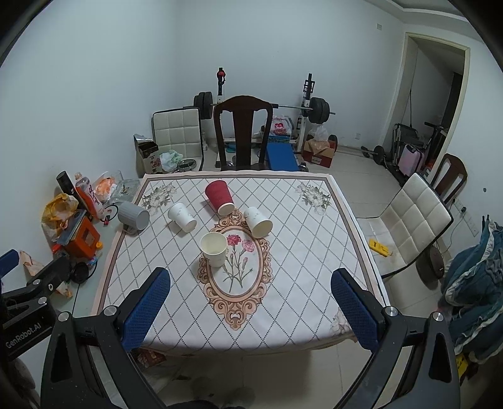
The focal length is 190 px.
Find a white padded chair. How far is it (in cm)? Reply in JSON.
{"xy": [414, 216], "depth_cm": 82.3}
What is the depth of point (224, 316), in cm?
44.5
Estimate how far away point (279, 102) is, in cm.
215.8
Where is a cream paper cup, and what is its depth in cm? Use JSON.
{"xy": [214, 249], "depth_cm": 50.6}
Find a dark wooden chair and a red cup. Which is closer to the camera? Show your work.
Dark wooden chair: at (242, 135), depth ~ 133.1 cm
Red cup: at (219, 198), depth ~ 65.4 cm
Compare the depths: 65.4 < 133.1
Closer to the camera: red cup
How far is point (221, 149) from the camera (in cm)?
138.4
